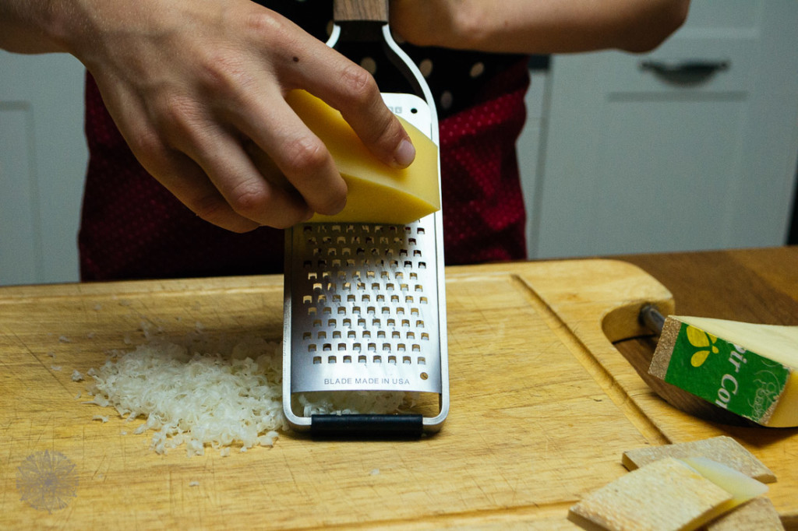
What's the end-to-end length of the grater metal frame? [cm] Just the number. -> 19.9
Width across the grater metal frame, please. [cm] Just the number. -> 7.9
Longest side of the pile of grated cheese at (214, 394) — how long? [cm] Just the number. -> 15.5
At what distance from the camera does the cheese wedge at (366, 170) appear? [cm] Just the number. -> 51.1
